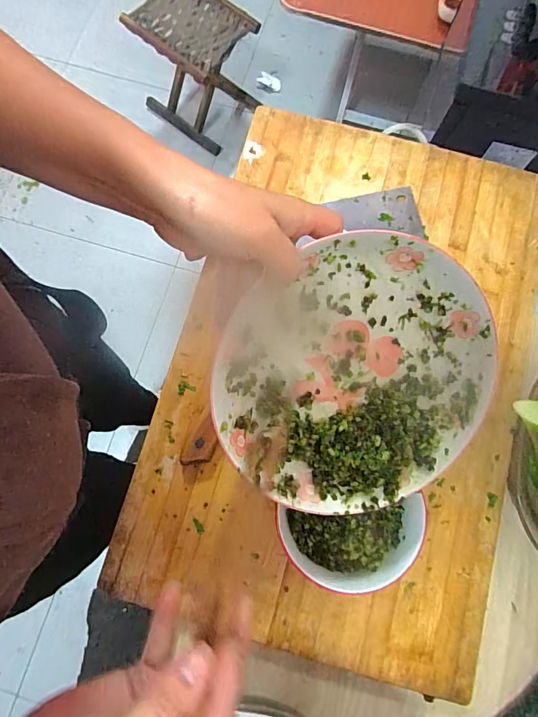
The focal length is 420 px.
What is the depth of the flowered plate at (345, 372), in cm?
29.6
